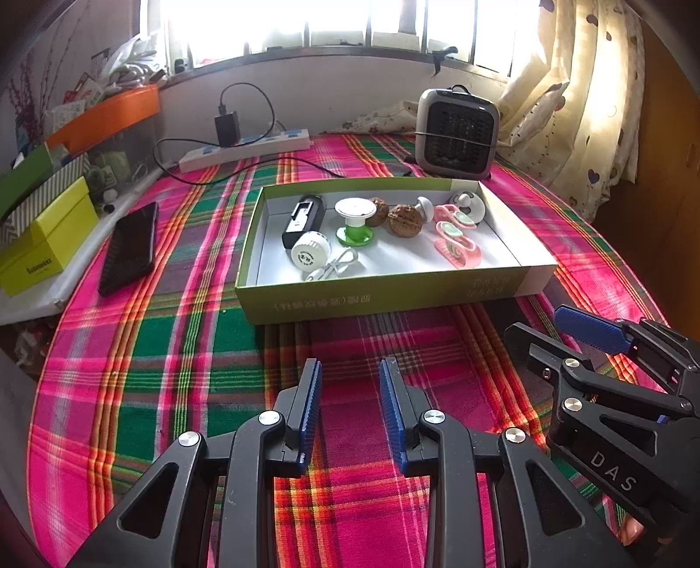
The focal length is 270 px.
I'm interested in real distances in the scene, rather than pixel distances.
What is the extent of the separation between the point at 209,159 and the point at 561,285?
55.8 centimetres

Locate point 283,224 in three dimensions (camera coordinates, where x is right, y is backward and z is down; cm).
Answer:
(-6.5, -25.2, -7.1)

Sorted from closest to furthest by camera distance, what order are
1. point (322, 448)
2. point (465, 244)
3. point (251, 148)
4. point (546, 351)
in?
point (546, 351), point (322, 448), point (465, 244), point (251, 148)

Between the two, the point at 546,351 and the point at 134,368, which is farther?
the point at 134,368

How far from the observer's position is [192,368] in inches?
5.94

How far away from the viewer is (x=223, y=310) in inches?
7.21

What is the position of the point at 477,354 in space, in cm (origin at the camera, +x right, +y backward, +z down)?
(8.3, -16.1, 3.7)

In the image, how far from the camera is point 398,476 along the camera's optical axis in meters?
0.112

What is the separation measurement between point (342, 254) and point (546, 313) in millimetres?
182

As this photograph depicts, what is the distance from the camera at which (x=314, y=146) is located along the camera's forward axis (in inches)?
17.66

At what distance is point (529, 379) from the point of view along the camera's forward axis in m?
0.146

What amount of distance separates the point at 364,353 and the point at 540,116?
2.171 ft

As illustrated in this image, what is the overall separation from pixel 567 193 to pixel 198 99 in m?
1.135

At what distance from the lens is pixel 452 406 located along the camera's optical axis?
5.41 inches

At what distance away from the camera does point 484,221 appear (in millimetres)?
267

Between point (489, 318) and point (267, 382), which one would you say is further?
point (489, 318)

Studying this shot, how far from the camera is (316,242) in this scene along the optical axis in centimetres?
18.8

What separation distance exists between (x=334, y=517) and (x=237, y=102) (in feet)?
2.304

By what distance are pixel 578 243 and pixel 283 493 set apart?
0.414 meters

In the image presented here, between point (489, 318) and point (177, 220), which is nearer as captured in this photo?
point (489, 318)

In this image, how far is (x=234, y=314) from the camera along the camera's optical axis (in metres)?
0.181

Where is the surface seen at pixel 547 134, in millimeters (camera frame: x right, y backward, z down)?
(595, -535, -490)

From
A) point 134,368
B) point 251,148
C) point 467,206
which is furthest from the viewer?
point 251,148
